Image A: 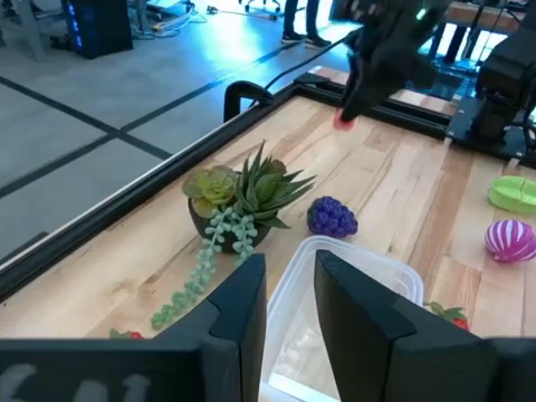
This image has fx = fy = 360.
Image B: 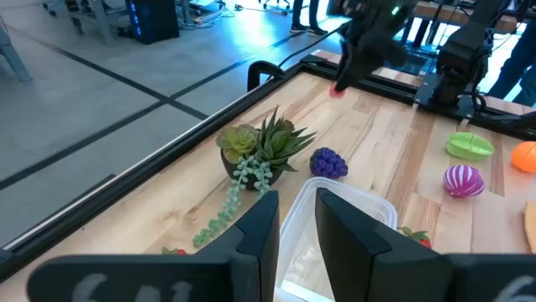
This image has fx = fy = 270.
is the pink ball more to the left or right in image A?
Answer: right
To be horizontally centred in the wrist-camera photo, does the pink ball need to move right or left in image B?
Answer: left
